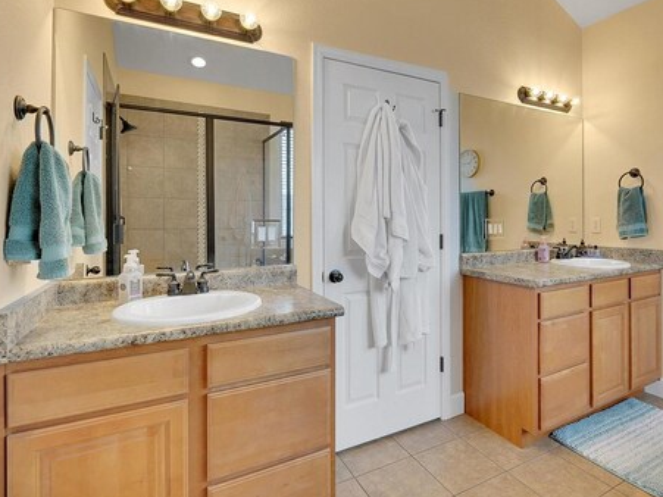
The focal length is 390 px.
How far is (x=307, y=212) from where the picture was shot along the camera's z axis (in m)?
2.01

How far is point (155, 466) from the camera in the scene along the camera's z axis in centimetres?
129

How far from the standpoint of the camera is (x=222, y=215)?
188 centimetres

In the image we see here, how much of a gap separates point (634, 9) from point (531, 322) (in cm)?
239

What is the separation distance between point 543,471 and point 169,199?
214 cm

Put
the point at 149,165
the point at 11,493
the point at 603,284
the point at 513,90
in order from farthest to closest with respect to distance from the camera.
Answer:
the point at 513,90 → the point at 603,284 → the point at 149,165 → the point at 11,493

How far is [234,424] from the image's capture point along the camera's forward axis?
136 centimetres

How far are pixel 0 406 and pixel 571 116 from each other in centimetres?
342

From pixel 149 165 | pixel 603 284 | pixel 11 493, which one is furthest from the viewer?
pixel 603 284

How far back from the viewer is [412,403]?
2.31 metres

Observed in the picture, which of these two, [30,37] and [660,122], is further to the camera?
[660,122]

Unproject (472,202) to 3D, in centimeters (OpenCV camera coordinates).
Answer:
(91, -30, 240)

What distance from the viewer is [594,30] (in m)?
2.69

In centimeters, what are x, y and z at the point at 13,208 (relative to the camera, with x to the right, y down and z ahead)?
(-85, -12, 120)

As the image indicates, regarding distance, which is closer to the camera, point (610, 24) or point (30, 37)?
point (30, 37)

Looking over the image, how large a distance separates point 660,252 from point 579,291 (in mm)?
920

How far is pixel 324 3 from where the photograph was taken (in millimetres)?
1990

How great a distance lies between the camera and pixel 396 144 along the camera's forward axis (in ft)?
6.67

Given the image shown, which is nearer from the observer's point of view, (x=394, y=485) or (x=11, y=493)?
(x=11, y=493)

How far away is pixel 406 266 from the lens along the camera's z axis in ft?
6.82

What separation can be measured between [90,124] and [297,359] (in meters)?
1.25

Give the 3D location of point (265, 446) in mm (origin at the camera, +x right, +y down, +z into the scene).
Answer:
(-208, 658, 1405)

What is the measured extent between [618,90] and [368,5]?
1952mm
